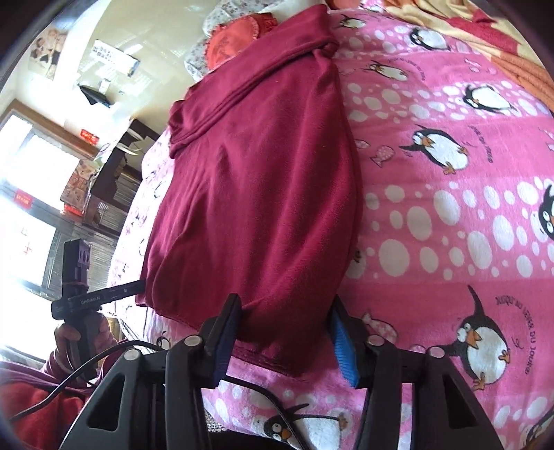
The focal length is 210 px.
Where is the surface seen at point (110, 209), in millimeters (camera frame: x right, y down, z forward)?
(-1310, -277, 1271)

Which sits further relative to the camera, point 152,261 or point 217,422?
point 152,261

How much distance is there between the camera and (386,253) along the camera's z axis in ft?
0.390

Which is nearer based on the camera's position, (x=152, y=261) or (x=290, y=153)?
(x=290, y=153)

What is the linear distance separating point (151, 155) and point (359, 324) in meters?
0.712

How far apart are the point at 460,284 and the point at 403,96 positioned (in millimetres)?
183

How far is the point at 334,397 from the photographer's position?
3.97 inches

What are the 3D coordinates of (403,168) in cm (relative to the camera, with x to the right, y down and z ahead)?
(9.0, -5.4, 12.7)

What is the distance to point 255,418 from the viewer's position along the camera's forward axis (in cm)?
11.5

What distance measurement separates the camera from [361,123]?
15.8cm

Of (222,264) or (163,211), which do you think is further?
(163,211)

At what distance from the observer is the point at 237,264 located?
0.166m

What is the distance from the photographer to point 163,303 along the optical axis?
0.182 metres

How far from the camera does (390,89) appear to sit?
6.05 inches

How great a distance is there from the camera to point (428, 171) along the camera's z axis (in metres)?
0.117

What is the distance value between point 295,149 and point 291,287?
122 mm

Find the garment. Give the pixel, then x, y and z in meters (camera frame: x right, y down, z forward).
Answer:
(263, 194), at (-0.012, -0.041, 0.170)

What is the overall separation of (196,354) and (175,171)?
381 millimetres
